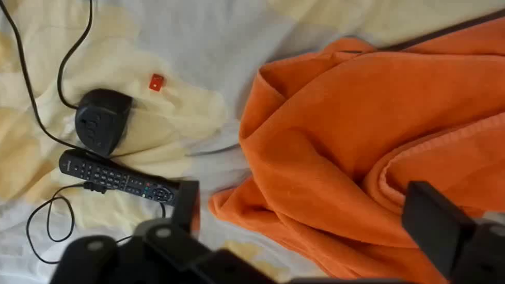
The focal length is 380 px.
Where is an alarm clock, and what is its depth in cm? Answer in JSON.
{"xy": [103, 121], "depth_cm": 52.6}
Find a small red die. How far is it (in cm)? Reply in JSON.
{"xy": [156, 82], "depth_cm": 49.8}
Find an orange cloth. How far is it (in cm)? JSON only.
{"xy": [333, 137], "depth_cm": 47.1}
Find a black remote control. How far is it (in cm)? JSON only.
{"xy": [119, 178], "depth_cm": 59.6}
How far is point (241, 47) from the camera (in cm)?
46.7
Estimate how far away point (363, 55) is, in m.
0.43
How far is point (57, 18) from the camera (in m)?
0.48
